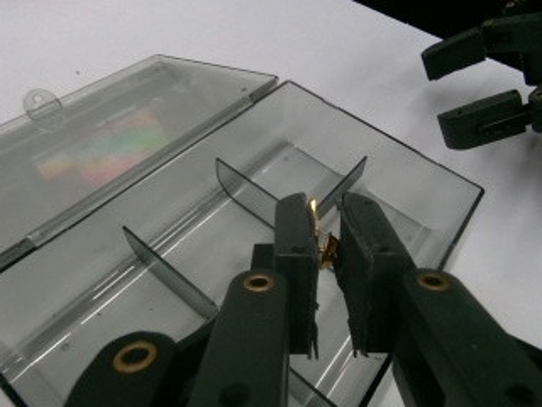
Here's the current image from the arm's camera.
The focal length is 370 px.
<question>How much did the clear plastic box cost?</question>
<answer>The photo doesn't show what the box cost, so I can't tell.</answer>
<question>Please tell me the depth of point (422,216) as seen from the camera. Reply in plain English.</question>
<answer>21.3cm, roughly.</answer>
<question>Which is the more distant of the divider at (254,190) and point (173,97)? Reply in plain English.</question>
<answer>Point (173,97), it's more distant.</answer>
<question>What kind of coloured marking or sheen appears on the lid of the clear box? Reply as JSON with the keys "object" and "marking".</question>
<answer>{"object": "clear box lid", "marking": "faint rainbow-coloured patch"}</answer>
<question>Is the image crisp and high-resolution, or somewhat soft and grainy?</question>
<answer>Somewhat soft and grainy</answer>
